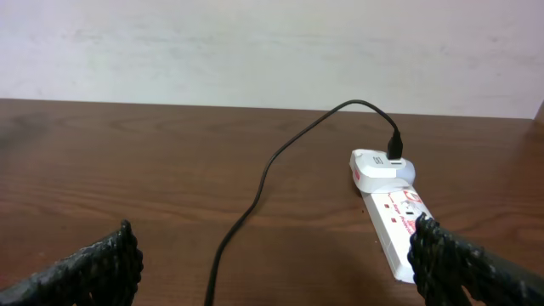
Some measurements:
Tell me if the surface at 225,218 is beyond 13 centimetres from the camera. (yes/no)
yes
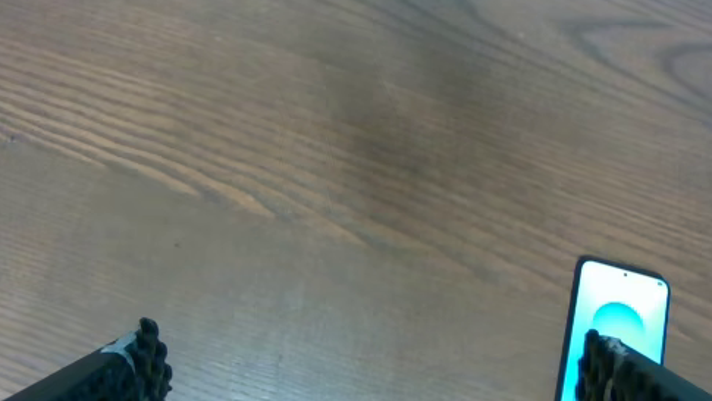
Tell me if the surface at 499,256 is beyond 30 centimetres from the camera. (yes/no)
yes
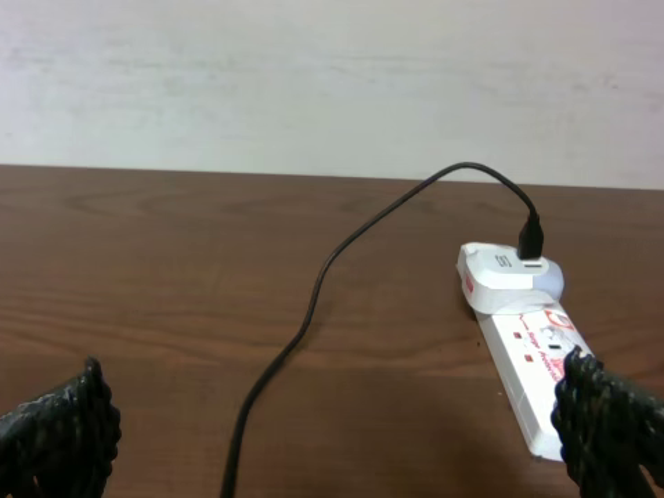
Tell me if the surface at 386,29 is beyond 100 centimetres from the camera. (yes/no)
no
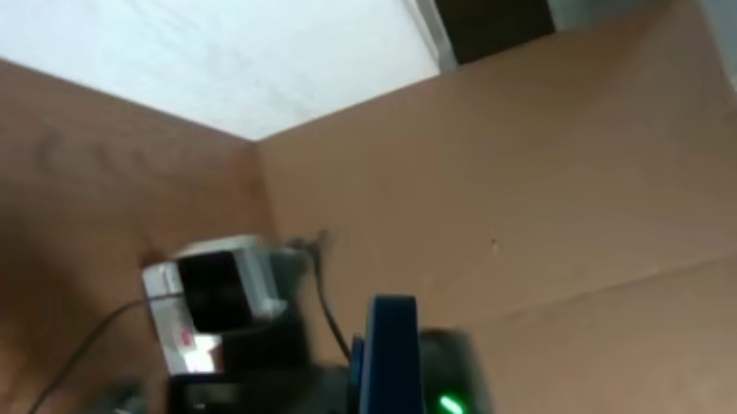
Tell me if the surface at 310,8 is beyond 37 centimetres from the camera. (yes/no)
yes
